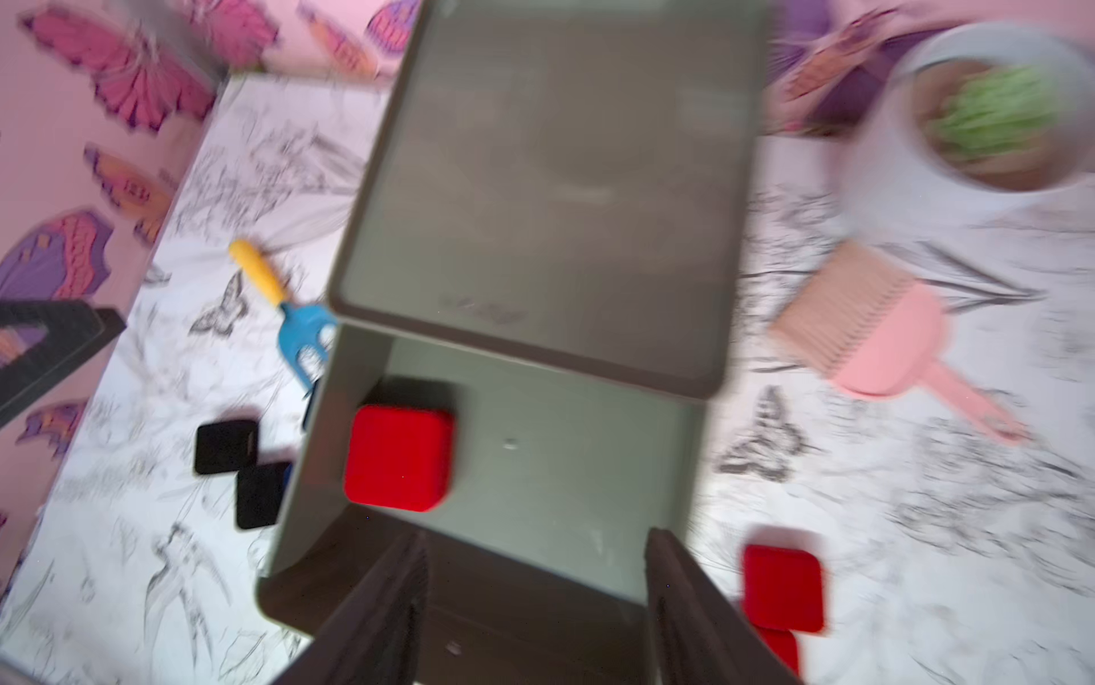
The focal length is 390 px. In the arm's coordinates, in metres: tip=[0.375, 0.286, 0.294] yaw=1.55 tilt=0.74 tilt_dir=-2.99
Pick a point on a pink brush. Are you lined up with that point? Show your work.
Pink brush: pixel (876, 338)
Where the gripper would land if lowered vertically: (577, 493)
Error right in the picture ≈ 0.260 m
Error up in the picture ≈ 0.113 m
Picture right, in the arm's axes = (cos(yaw), sin(yaw)) = (cos(1.55), sin(1.55)) = (0.021, 1.000)
Picture up, in the arm's axes = (-sin(yaw), cos(yaw)) = (-1.000, 0.021)
Move = error right × picture right + error up × picture up = 0.260 × (0.021, 1.000) + 0.113 × (-1.000, 0.021) = (-0.108, 0.262) m
Target = tip + move = (0.375, 0.286) + (-0.108, 0.262) = (0.267, 0.548) m
Length of the move = √((-0.108)² + 0.262²) = 0.283 m
Lined up (within 0.02 m)? 0.283 ≥ 0.02, so no
